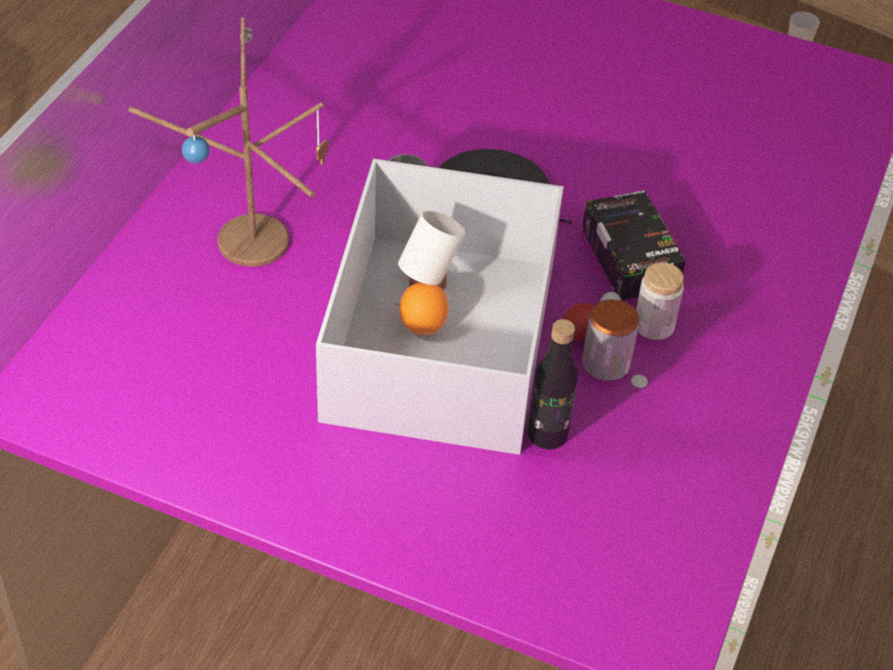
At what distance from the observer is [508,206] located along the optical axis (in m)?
2.417

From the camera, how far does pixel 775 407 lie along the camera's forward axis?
7.592 feet

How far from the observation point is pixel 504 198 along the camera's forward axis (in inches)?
94.71

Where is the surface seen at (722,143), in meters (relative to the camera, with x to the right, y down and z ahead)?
(0.490, -0.341, 2.725)

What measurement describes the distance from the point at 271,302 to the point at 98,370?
290 millimetres

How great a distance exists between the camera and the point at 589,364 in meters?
2.325

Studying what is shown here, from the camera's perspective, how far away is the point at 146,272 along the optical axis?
96.30 inches

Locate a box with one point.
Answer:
[629, 240]

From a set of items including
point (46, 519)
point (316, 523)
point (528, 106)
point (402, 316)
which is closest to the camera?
point (316, 523)

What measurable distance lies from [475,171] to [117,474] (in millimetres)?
842

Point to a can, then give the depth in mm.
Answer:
[610, 339], 2262 mm

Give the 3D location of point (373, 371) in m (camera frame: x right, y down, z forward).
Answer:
(-0.102, 0.052, 2.152)

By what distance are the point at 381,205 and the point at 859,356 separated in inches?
62.09

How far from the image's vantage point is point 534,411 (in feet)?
7.215

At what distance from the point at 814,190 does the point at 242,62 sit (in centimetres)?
101.9

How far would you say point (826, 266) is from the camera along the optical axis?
99.43 inches

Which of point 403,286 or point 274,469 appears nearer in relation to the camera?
point 274,469

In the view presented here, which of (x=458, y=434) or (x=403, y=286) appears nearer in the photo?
(x=458, y=434)

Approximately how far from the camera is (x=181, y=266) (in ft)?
8.066
